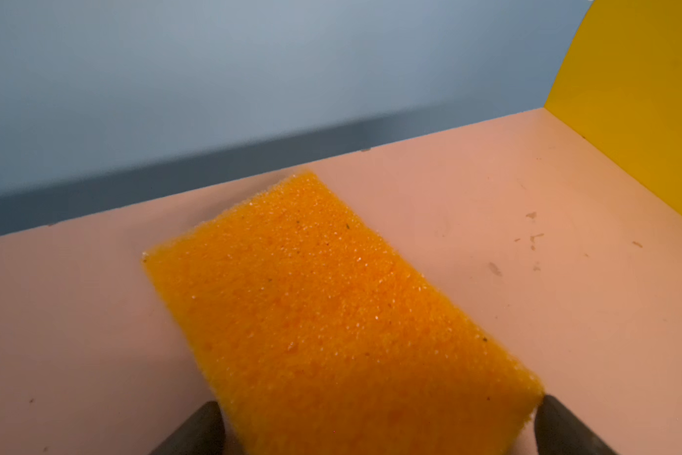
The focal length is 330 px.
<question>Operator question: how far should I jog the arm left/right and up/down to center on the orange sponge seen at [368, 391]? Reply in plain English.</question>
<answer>Adjust 0.1 cm left and 0.4 cm up.</answer>
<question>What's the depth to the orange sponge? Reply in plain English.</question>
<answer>Close to 9.6 cm.</answer>
